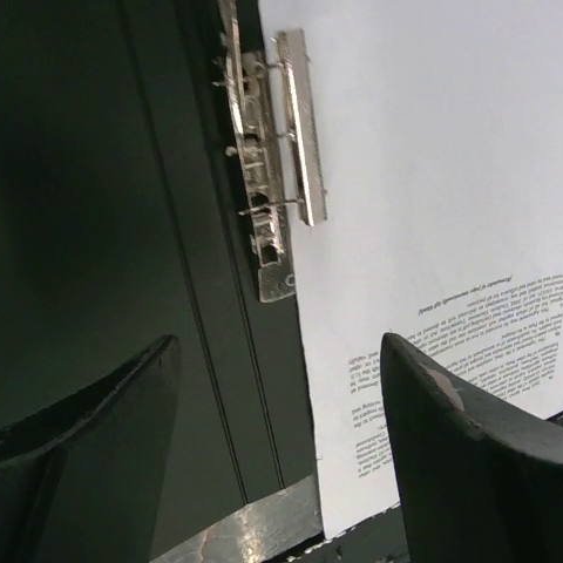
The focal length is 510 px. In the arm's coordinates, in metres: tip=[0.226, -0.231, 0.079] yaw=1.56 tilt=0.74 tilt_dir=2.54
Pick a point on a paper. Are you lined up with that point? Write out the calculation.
Paper: at (493, 106)
Going straight down, the gripper lands at: (203, 287)
Gap right in the picture ≈ 0.152 m
Gap up in the picture ≈ 0.074 m
Picture right, in the arm's axes = (cos(yaw), sin(yaw)) = (cos(1.56), sin(1.56)) = (0.011, 1.000)
Picture up, in the arm's axes = (-sin(yaw), cos(yaw)) = (-1.000, 0.011)
Move = gap right × picture right + gap up × picture up = 0.152 × (0.011, 1.000) + 0.074 × (-1.000, 0.011) = (-0.072, 0.153) m
Goal = tip + move = (0.226, -0.231) + (-0.072, 0.153) = (0.154, -0.078) m
Distance to move = √((-0.072)² + 0.153²) = 0.169 m
Lined up (within 0.02 m)? 0.169 ≥ 0.02, so no
